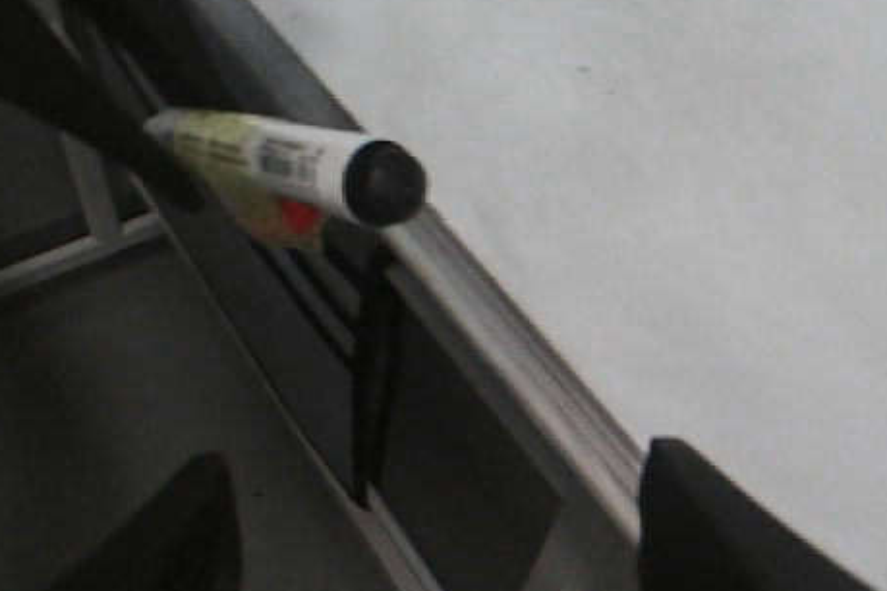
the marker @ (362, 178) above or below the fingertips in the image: above
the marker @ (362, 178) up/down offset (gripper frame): up 2.7 centimetres
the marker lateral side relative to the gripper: left
